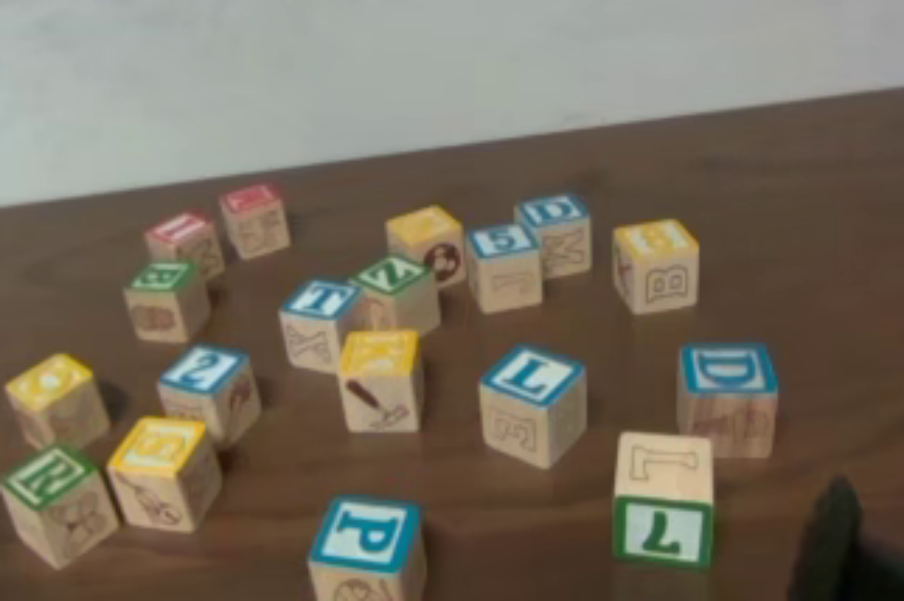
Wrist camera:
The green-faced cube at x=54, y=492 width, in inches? 1.5 inches
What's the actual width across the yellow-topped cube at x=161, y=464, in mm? 42 millimetres
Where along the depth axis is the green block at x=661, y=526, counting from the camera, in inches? 11.4 inches
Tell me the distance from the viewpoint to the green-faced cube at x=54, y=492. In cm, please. 32.9 centimetres
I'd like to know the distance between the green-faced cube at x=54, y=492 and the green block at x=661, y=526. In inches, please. 8.2 inches
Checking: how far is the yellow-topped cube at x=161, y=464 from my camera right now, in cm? 33.4 centimetres
